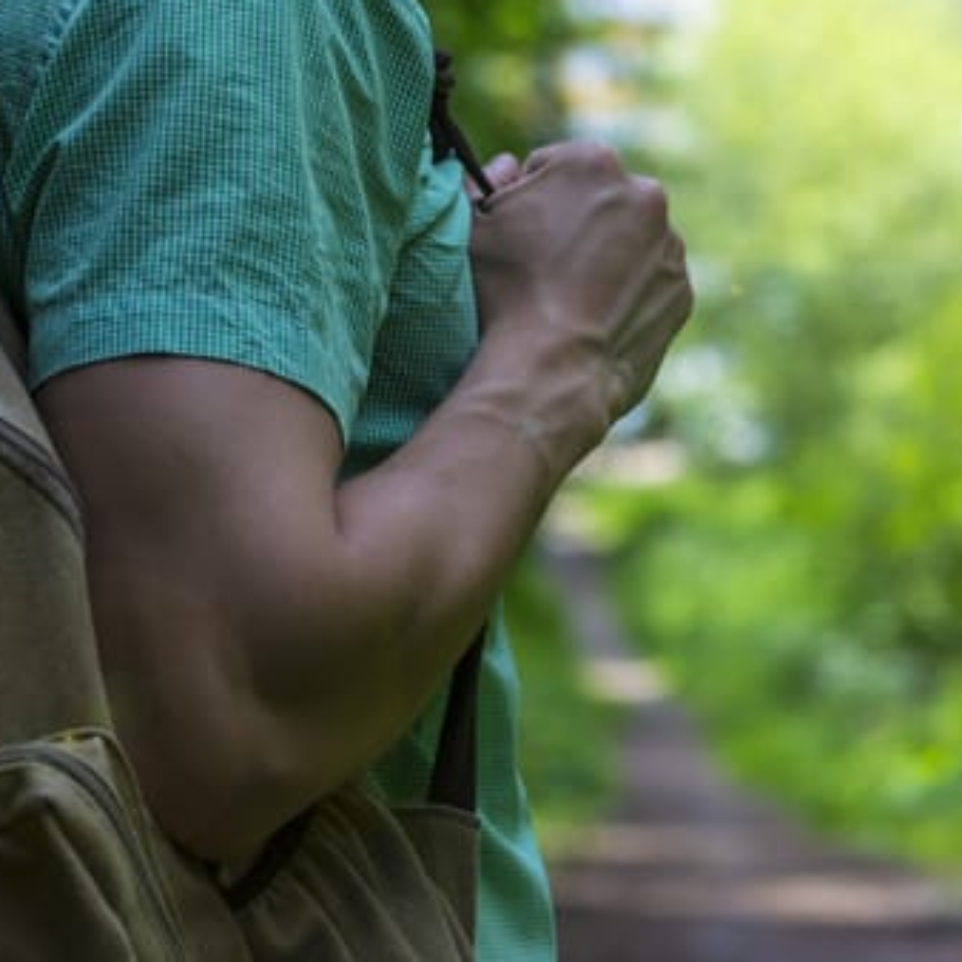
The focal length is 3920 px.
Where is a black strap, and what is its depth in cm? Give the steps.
Pixel: (459, 732)
Edge pixels: (451, 804), (485, 627)
Size in pixels = √((485 - 451)² + (804 - 627)²) = 180 px
Real size ≈ 8.5 cm
Depth = focal length × real size / size in pixels = 3920 × 8.5 / 180 = 185.1 cm
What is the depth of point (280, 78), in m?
1.69
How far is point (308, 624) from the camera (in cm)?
163.9
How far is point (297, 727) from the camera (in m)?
1.67
